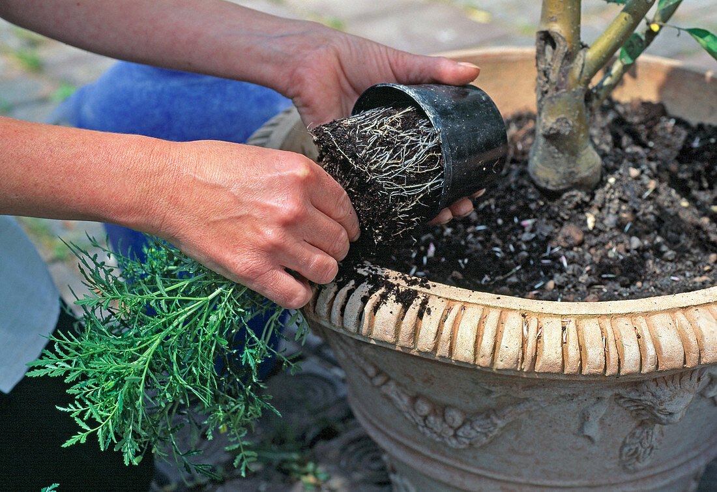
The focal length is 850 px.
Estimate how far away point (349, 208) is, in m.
0.46
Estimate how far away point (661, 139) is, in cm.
63.8
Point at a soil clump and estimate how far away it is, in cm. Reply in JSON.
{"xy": [384, 169], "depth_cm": 46.8}
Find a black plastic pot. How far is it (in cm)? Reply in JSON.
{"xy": [455, 131], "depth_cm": 47.8}
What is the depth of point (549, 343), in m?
0.44
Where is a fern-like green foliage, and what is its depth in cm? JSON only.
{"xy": [164, 354], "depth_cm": 46.8}
